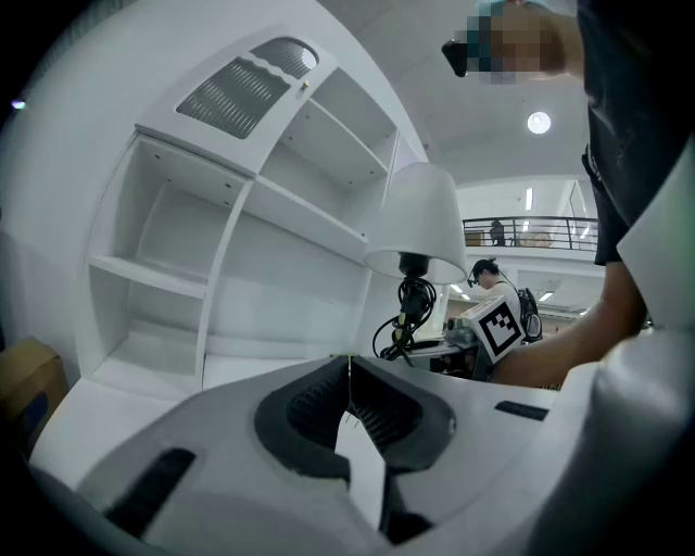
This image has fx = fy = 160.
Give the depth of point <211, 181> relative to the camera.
roughly 10.9 inches

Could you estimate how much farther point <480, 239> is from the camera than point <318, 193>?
roughly 103.1 inches

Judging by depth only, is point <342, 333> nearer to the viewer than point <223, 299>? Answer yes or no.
no

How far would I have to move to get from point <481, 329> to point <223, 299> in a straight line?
roughly 25.0 inches

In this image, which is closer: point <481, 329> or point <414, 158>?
point <481, 329>

